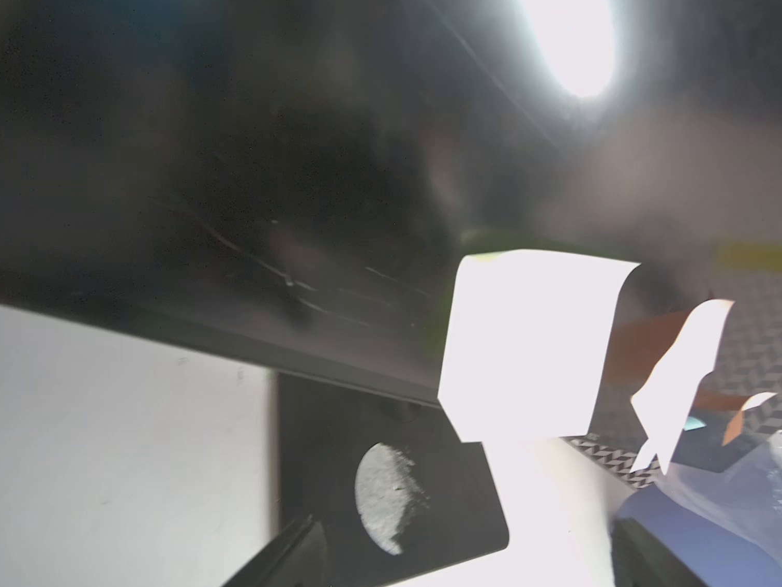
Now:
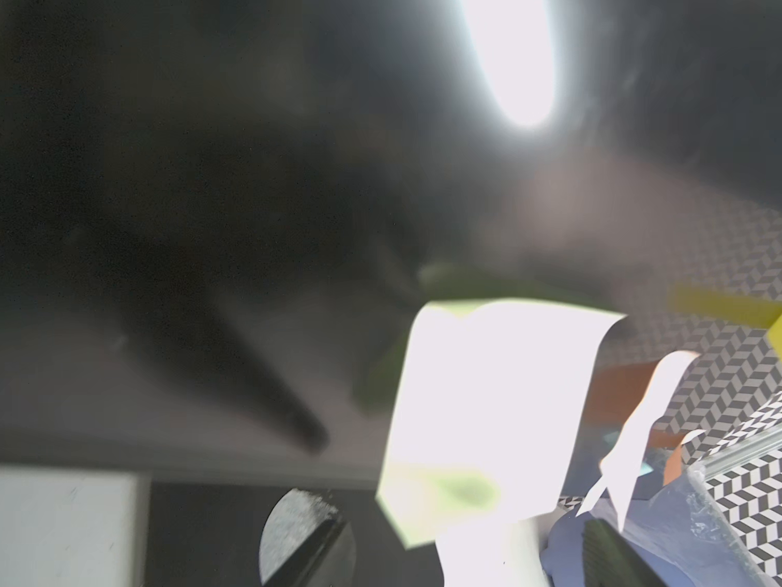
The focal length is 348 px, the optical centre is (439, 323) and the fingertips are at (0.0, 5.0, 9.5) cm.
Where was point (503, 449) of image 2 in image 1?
[531, 378]
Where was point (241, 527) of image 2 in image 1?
[342, 462]
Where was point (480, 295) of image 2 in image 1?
[508, 248]
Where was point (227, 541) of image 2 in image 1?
[332, 474]
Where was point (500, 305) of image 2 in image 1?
[521, 252]
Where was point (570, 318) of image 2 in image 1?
[587, 264]
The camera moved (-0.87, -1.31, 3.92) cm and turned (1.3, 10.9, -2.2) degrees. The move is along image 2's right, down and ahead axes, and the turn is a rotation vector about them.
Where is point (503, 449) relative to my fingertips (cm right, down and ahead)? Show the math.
Match in image 1: (531, 378)
Lens distortion: small
Without the rotation = (531, 378) rotated by (-1.3, -10.9, 2.2) degrees = (461, 386)
Parallax in y = 386 − 449 = -63 px
Pixels from centre = 386 − 323 = 63 px
Depth = (focal length × move down − pixels from centre × move ahead) ÷ parallax = (348 × (-1.31) − 63 × 3.92) ÷ (-63) = (-455.88 − 246.96) ÷ (-63) = -702.84 ÷ (-63) = 11.2 cm
Right of the camera ≈ 2.0 cm
Down from the camera ≈ 3.8 cm
Offset = (right, down, depth) − fingertips = (2.0, 3.8, 11.2) − (0.0, 5.0, 9.5) = (2.0, -1.2, 1.7) cm
Would closing now pinch that exact spot? no
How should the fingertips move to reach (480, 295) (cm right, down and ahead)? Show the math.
Match in image 1: (508, 248)
Lens distortion: small
Without the rotation = (508, 248) rotated by (-1.3, -10.9, 2.2) degrees = (443, 259)
Parallax in x = 443 − 480 = -37 px
Pixels from centre = 443 − 439 = 4 px
Depth = (focal length × move right − pixels from centre × move ahead) ÷ parallax = (348 × (-0.87) − 4 × 3.92) ÷ (-37) = (-302.76 − 15.68) ÷ (-37) = -318.44 ÷ (-37) = 8.6 cm
Right of the camera = (x − centre x) × depth ÷ focal length = (480 − 439) × 8.6 ÷ 348 = 1.0 cm
Down from the camera = (y − centre y) × depth ÷ focal length = (295 − 323) × 8.6 ÷ 348 = -0.7 cm
Offset = (right, down, depth) − fingertips = (1.0, -0.7, 8.6) − (0.0, 5.0, 9.5) = (1.0, -5.7, -0.9) cm
Would closing now pinch that exact spot? no
